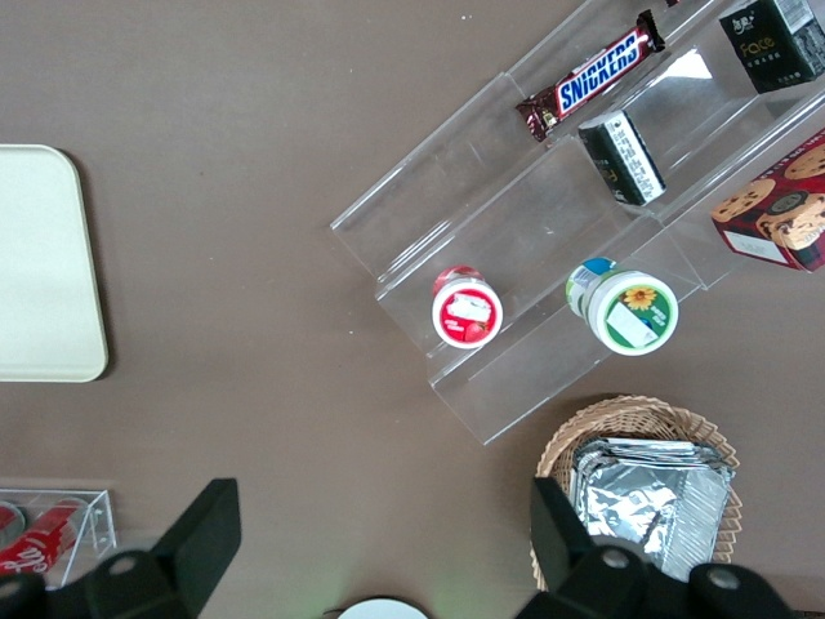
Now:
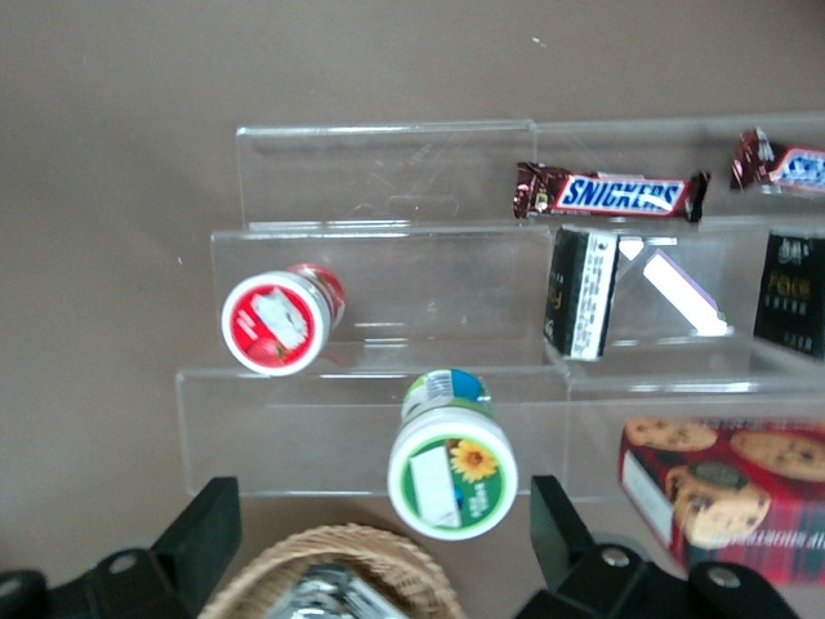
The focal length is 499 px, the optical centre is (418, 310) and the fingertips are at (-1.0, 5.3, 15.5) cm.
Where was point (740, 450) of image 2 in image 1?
[794, 176]
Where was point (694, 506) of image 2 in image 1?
[783, 229]
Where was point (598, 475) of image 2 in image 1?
[717, 257]
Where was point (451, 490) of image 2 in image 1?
[640, 320]
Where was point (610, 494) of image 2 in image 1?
[732, 263]
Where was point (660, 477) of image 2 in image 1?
[754, 230]
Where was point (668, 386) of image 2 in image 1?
[722, 171]
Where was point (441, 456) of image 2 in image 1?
[621, 307]
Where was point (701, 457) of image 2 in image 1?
[772, 198]
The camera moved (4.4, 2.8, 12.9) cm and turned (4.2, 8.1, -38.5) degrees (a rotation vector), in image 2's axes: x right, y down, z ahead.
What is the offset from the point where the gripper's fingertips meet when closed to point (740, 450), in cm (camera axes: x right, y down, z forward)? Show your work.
Same point in image 1: (794, 176)
Lens distortion: small
With the camera's turn undone = (794, 176) rotated by (-4.2, -8.1, 38.5) degrees = (688, 439)
Shift in x = 688 - 740 = -52 px
Pixels from centre = 688 - 418 = 270 px
Depth = (focal length × move right - pixels from centre × move ahead) / shift = (499 × 4.4 - 270 × 12.9) / (-52) = (2195.6 - 3483) / (-52) = -1287.4 / (-52) = 24.8 cm
Right of the camera ≈ 16.2 cm
Down from the camera ≈ 7.1 cm
From the fingertips = (right, down, depth) - fingertips = (16.2, 7.1, 24.8) - (-1.0, 5.3, 15.5) = (17.2, 1.8, 9.3) cm
Would the fingertips close on that exact spot? no
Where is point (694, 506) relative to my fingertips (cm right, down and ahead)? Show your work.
Same point in image 1: (783, 229)
Lens distortion: small
With the camera's turn undone = (783, 229) rotated by (-4.2, -8.1, 38.5) degrees = (653, 472)
Shift in x = 653 - 694 = -41 px
Pixels from centre = 653 - 418 = 235 px
Depth = (focal length × move right - pixels from centre × move ahead) / shift = (499 × 4.4 - 235 × 12.9) / (-41) = (2195.6 - 3031.5) / (-41) = -835.9 / (-41) = 20.4 cm
Right of the camera = (x - centre x) × depth / focal length = (694 - 418) × 20.4 / 499 = 11.3 cm
Down from the camera = (y - centre y) × depth / focal length = (506 - 310) × 20.4 / 499 = 8.0 cm
From the fingertips = (right, down, depth) - fingertips = (11.3, 8.0, 20.4) - (-1.0, 5.3, 15.5) = (12.3, 2.7, 4.9) cm
Would the fingertips close on that exact spot? no
